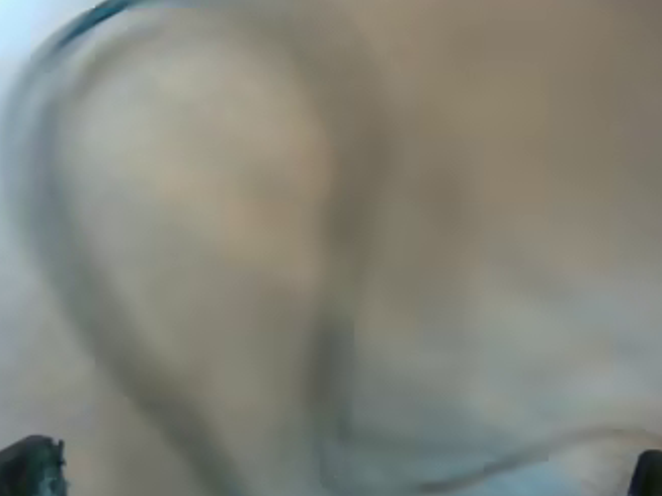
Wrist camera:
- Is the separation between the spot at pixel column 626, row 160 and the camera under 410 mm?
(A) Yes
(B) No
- A
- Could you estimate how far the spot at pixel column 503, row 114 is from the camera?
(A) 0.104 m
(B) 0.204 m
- B
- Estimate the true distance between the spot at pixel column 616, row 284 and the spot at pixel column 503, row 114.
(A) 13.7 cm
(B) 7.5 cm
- B
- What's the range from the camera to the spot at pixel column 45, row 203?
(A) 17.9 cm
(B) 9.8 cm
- A
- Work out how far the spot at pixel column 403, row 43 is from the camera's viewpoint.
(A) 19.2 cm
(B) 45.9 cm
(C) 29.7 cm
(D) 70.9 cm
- A
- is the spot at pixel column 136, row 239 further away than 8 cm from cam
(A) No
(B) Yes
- B
